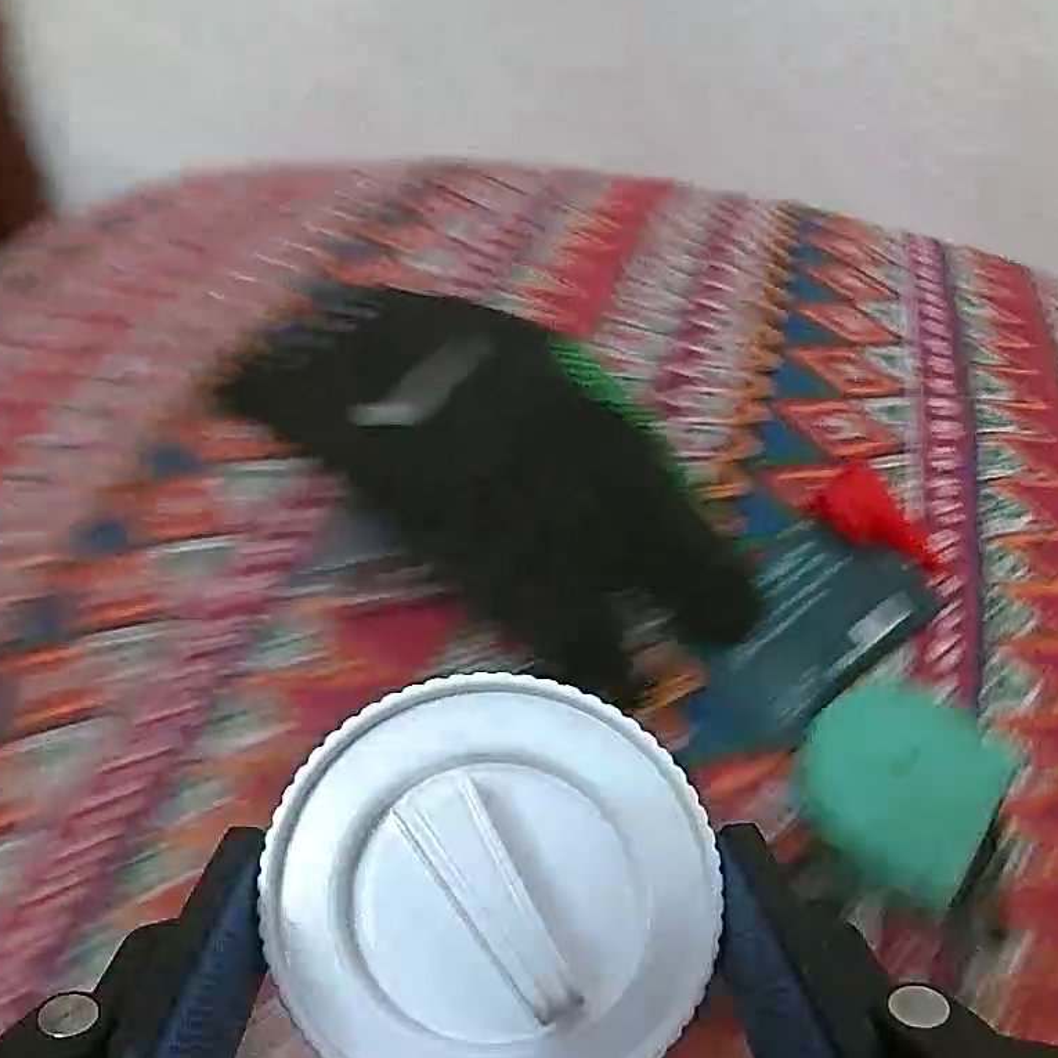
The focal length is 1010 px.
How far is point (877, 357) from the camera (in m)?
0.377
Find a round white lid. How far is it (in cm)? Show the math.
Pixel: (493, 902)
Edges: (259, 902), (722, 902)
Size in pixels = 722 - 259 = 463 px
True size ≈ 4.5 cm
Distance = focal length × true size / size in pixels = 1010 × 4.5 / 463 = 9.8 cm
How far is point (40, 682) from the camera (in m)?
0.294
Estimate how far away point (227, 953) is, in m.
0.086
